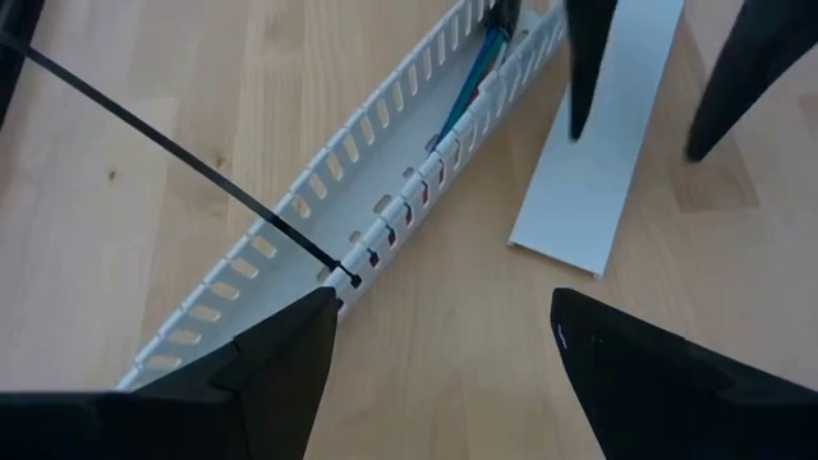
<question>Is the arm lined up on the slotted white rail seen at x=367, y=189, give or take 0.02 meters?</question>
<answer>no</answer>
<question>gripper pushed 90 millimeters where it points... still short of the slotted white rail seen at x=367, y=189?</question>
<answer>yes</answer>
